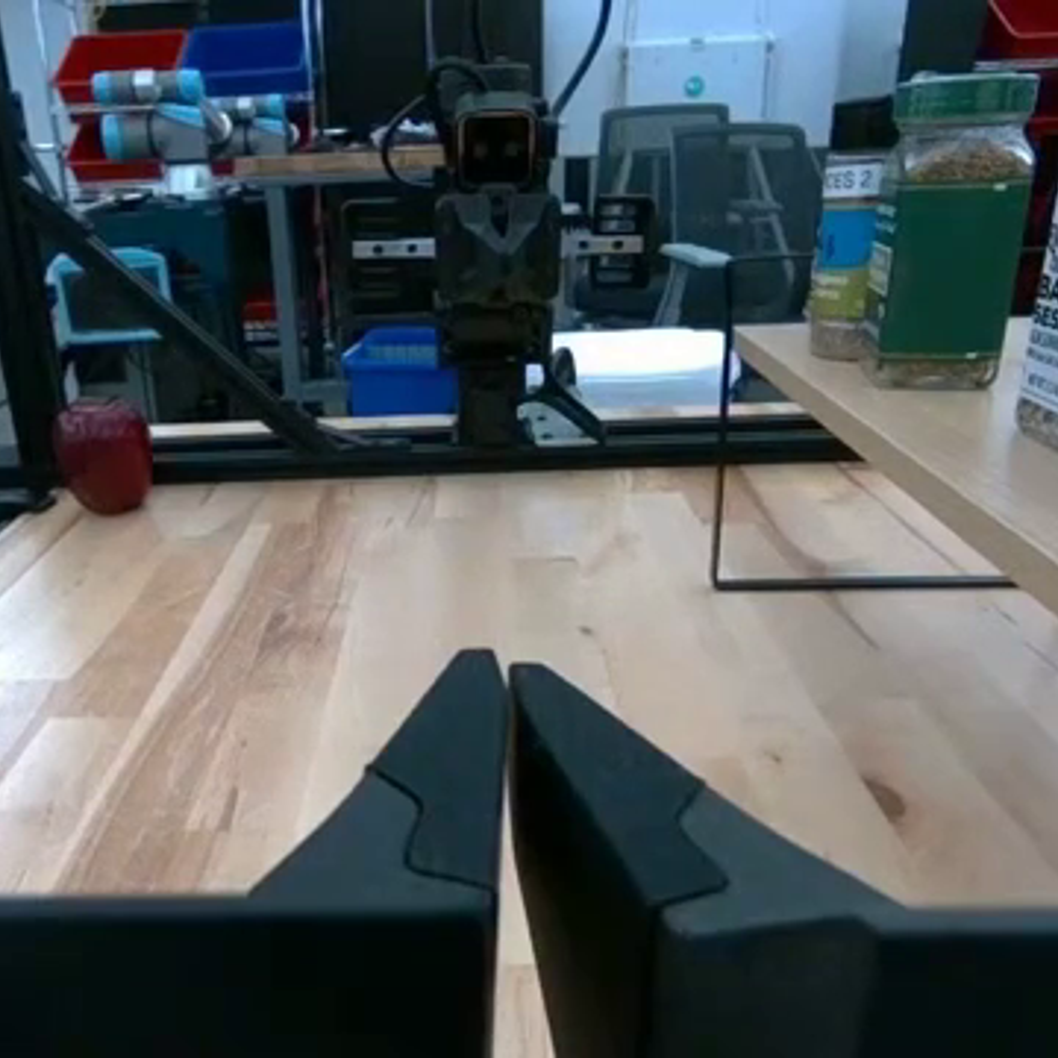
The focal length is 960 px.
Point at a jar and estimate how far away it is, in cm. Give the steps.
Location: (956, 177)
Edge pixels: (928, 386), (972, 75)
Size in the image = sqrt((972 - 928)^2 + (386 - 75)^2) = 314 px
Real size ≈ 10.6 cm
Distance from the camera = focal length * real size / size in the image = 960 * 10.6 / 314 = 32.4 cm
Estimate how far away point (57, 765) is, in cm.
41.7
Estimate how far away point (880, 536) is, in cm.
60.6
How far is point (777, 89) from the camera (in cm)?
432.8
